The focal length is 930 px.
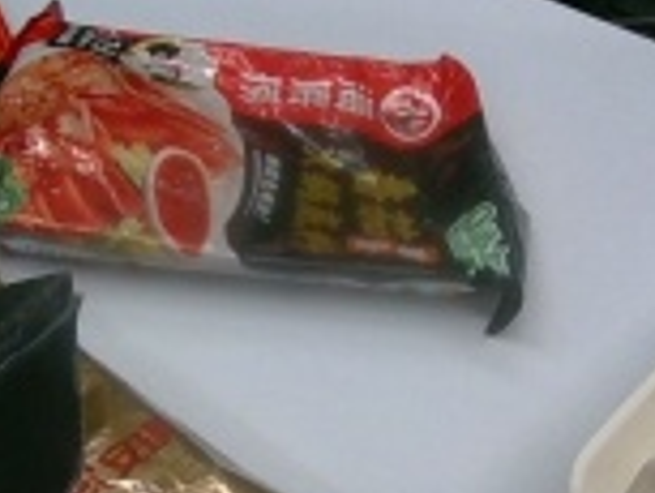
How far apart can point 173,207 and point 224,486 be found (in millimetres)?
115

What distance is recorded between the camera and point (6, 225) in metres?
0.30

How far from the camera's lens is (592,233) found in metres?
0.38

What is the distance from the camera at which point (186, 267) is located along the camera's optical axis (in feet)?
1.03

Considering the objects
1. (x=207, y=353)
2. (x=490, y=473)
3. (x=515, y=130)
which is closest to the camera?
(x=490, y=473)

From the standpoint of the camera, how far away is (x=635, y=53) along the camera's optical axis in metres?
0.52

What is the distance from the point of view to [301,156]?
368 mm

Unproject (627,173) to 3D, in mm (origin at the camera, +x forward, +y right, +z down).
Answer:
(418, 136, -33)

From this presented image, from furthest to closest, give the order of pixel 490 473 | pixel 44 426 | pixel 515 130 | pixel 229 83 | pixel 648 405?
pixel 515 130
pixel 229 83
pixel 490 473
pixel 648 405
pixel 44 426

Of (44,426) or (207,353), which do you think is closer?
(44,426)

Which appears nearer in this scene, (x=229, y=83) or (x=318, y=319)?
(x=318, y=319)

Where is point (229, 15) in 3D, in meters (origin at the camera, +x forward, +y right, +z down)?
(0.509, -0.052, -0.124)

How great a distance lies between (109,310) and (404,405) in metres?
0.10

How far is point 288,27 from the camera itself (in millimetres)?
504

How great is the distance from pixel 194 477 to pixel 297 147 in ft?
0.56

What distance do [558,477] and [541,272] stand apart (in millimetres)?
101

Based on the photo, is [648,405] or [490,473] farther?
[490,473]

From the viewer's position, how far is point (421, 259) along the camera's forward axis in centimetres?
31.9

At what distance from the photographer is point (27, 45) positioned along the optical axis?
38.0 cm

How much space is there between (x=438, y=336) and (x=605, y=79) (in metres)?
0.24

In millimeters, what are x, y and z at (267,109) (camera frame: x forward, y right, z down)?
(388, -24, -56)

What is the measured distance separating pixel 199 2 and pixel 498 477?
33.7cm

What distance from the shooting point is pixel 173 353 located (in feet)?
0.99
